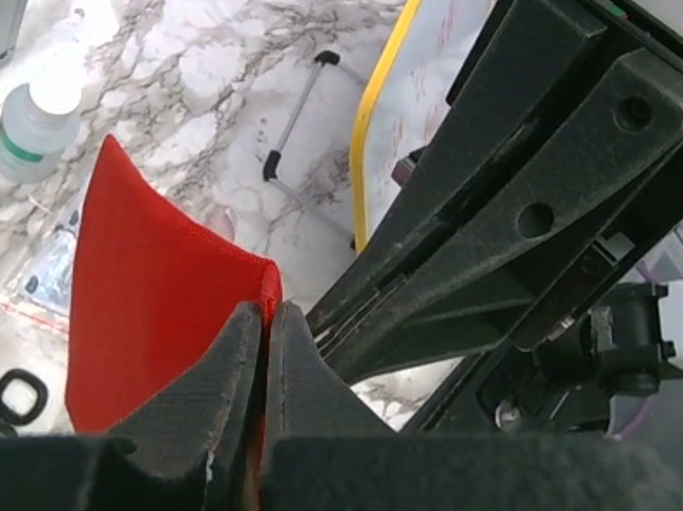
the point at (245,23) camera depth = 58.6 centimetres
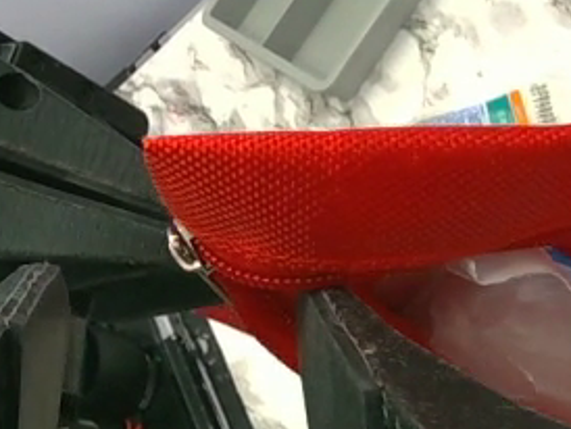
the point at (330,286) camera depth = 13.1 centimetres
